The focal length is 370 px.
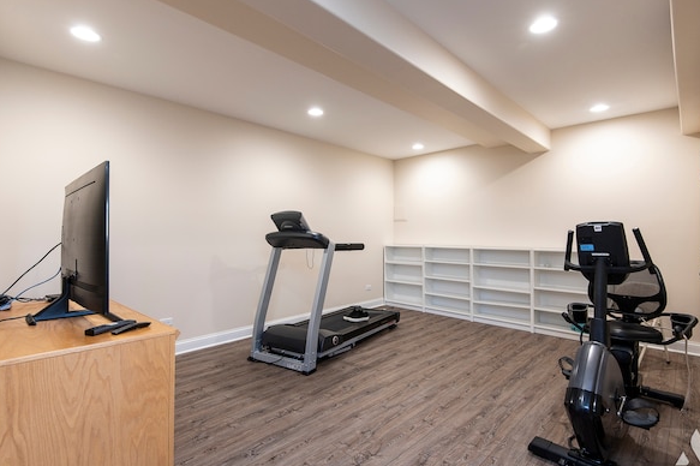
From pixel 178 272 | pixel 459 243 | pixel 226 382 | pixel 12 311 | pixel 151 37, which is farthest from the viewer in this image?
pixel 459 243

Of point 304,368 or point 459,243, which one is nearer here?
point 304,368

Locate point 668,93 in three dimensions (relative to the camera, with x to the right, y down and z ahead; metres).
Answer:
(3.15, -1.38, 3.53)

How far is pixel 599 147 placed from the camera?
4391 millimetres

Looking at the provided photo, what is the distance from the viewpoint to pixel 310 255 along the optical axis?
5.17 meters

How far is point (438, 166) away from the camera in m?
6.02

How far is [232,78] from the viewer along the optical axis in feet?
10.8

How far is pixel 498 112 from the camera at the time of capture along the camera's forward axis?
3532 mm

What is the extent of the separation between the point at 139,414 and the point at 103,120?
120 inches

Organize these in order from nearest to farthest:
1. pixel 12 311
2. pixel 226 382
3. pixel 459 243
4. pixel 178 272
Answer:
pixel 12 311, pixel 226 382, pixel 178 272, pixel 459 243

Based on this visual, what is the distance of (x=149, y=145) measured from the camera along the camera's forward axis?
12.3 ft

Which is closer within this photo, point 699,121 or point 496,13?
point 496,13

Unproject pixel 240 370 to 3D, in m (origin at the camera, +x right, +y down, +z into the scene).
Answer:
(-1.01, 1.28, 3.47)

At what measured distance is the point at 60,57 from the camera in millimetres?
2920

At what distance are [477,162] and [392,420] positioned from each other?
13.7ft

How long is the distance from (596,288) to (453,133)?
10.6 feet

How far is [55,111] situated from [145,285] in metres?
1.69

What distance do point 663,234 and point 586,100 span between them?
5.76ft

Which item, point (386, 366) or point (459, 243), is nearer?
point (386, 366)

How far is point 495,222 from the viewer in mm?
5342

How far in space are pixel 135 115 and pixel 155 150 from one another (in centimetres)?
36

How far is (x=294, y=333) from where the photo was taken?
3.72 metres

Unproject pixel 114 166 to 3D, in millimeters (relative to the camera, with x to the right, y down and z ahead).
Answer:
(-2193, -623, 3509)
